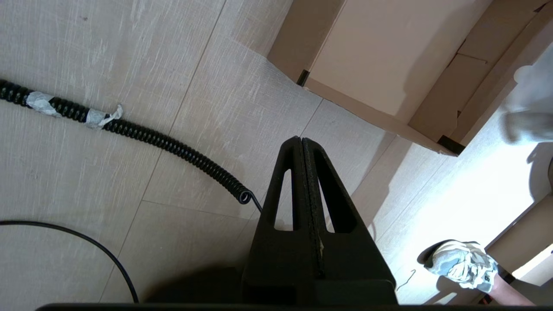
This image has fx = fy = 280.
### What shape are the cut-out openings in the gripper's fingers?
Long and tapered, narrowing towards the tips

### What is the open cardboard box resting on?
The cardboard box is on the light-coloured floor.

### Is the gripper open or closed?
The gripper is closed, with its two black fingers together.

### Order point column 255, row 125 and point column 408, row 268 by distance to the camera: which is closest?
Point column 255, row 125.

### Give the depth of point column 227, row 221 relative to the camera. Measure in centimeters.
Approx. 53.5 cm.

